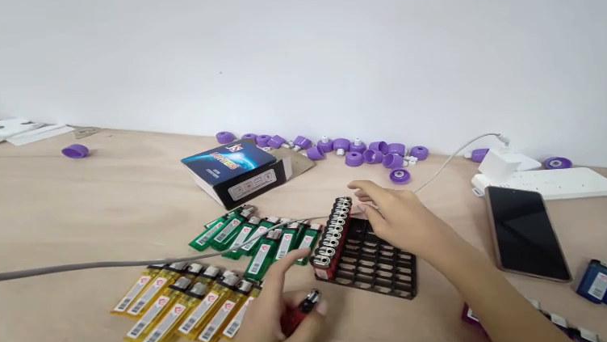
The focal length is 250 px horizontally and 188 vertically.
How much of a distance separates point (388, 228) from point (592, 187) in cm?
41.8

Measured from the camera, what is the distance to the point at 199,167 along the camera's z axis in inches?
17.08

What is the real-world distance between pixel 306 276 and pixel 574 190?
1.561 ft

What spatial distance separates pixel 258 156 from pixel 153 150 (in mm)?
365

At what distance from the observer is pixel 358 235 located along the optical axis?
1.214ft

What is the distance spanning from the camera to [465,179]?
17.82 inches

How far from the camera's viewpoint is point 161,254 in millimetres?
390

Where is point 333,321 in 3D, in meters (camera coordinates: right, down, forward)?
(0.035, 0.218, 0.288)

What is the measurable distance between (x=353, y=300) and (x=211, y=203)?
0.309m

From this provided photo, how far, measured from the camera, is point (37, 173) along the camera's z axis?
597 millimetres

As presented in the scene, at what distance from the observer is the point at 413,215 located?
255 mm

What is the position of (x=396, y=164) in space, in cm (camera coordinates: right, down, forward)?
(18.7, -1.9, 47.9)

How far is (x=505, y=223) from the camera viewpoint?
1008 millimetres

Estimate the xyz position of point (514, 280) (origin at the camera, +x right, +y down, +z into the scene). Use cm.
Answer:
(25.9, 17.6, 29.2)

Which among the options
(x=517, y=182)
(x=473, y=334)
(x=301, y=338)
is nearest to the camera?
(x=301, y=338)

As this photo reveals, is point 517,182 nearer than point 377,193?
No

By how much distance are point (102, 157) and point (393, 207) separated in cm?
68.8

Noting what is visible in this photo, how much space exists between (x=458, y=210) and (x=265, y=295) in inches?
13.69

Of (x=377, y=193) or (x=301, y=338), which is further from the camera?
(x=377, y=193)

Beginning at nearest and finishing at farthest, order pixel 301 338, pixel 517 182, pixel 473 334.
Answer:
pixel 301 338 → pixel 473 334 → pixel 517 182

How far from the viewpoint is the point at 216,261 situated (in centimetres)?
36.5

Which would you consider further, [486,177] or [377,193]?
[486,177]

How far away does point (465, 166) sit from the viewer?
0.486 meters
